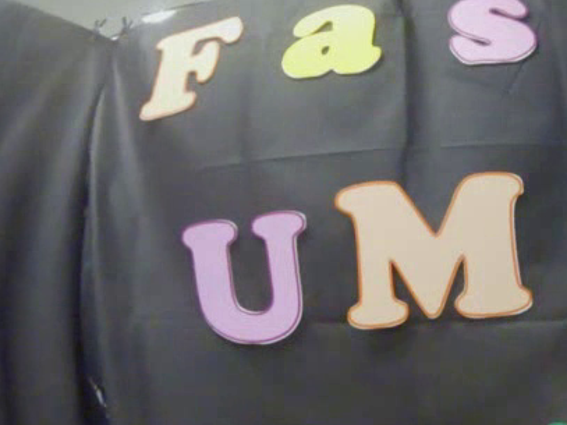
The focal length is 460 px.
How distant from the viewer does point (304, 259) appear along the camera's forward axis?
34.82 inches

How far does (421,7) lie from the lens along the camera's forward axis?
0.854 m

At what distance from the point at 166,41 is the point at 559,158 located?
0.981 m

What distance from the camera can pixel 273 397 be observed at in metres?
0.885

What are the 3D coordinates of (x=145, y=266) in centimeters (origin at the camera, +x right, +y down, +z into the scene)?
(-32.4, 12.5, 102.8)

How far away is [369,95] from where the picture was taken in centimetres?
87.0

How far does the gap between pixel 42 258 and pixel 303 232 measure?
65.9 cm

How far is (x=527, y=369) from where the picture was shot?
69.4cm

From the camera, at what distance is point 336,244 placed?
86.4 centimetres

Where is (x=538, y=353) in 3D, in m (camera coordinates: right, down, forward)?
(0.455, 0.283, 0.691)

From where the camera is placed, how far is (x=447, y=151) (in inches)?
31.48

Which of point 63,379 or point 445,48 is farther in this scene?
point 63,379

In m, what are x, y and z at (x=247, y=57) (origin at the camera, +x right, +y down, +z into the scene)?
(-0.105, -0.404, 0.994)

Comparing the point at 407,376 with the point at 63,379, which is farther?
the point at 63,379

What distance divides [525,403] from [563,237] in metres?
0.370

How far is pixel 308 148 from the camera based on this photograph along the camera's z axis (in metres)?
0.906

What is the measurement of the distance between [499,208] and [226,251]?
0.549 meters

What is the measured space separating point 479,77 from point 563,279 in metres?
0.471

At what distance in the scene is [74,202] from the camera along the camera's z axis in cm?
111.0

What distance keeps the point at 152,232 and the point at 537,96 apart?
0.860 m
